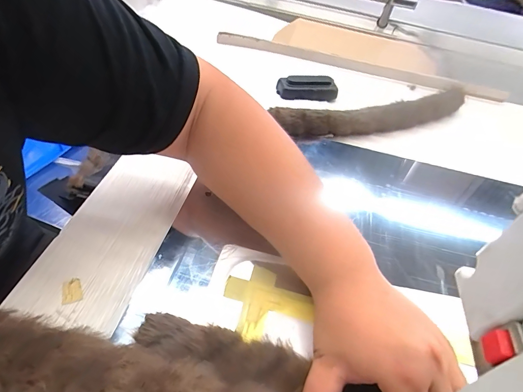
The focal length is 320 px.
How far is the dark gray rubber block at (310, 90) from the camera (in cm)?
58.7
